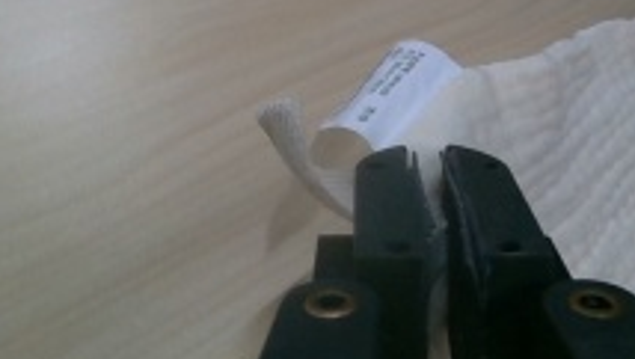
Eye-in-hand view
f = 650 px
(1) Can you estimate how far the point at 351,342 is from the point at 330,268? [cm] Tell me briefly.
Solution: The distance is about 2.1 centimeters.
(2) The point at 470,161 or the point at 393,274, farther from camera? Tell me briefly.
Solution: The point at 470,161 is deeper.
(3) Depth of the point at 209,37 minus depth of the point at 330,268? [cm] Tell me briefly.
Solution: Roughly 19.8 centimeters farther from the camera.
